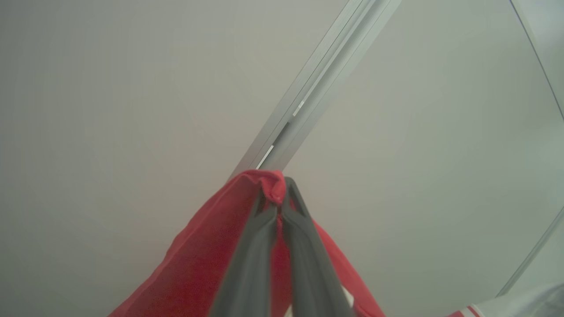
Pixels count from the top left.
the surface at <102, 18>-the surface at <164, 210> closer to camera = the surface at <102, 18>
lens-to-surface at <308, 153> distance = 37.1 centimetres
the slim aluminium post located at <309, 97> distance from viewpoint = 33.9 centimetres
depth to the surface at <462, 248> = 56.9 centimetres
